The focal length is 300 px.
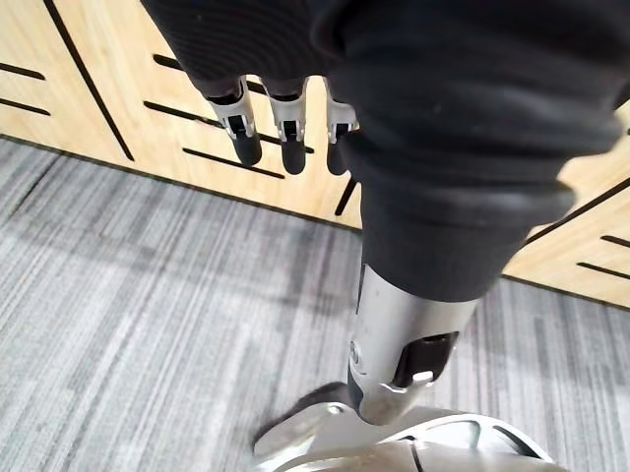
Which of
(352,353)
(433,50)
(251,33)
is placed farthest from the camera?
(352,353)

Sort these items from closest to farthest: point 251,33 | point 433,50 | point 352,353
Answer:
point 433,50, point 251,33, point 352,353

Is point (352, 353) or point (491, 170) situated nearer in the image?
point (491, 170)

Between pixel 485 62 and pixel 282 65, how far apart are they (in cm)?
5.0

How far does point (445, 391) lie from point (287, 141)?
26.62 inches

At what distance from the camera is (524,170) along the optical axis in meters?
0.052

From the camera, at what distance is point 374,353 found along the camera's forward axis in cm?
8.7

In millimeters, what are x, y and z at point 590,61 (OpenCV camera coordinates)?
(36, -25, 40)

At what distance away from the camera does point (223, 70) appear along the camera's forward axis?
0.083m

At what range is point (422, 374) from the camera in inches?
3.40

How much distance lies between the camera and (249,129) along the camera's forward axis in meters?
0.146

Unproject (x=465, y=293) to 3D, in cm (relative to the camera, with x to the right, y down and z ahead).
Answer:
(3.2, 1.1, 6.8)

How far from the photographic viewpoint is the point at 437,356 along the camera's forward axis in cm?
8.2

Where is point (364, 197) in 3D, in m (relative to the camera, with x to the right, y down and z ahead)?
(0.009, -0.011, 0.066)

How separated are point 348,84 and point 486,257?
0.045 m

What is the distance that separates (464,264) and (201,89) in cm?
10.0

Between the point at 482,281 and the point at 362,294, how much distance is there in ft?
0.098

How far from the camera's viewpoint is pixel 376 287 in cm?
7.5

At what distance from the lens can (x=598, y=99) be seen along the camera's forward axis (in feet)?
0.146

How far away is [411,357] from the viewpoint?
8.2cm

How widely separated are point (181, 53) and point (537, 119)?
8.2 centimetres

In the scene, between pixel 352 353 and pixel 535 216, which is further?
pixel 352 353

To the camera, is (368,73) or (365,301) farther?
(365,301)
